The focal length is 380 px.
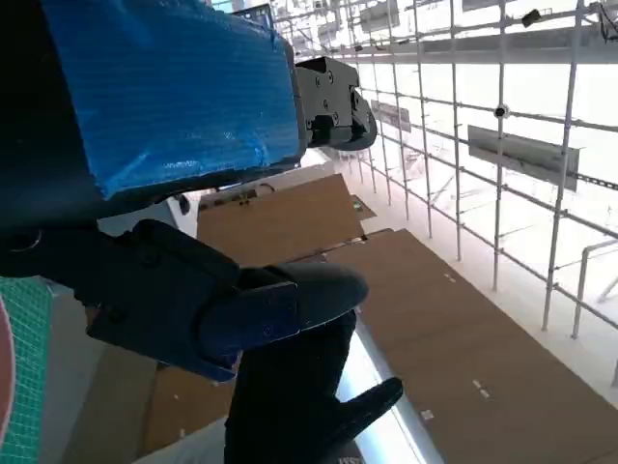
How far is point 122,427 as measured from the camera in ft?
6.69

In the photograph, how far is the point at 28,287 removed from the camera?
46.2 cm

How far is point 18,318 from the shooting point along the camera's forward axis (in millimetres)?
427

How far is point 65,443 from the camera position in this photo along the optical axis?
158.0cm

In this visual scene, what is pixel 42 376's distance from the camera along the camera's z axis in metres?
0.44

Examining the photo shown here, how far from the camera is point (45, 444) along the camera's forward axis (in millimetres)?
1475
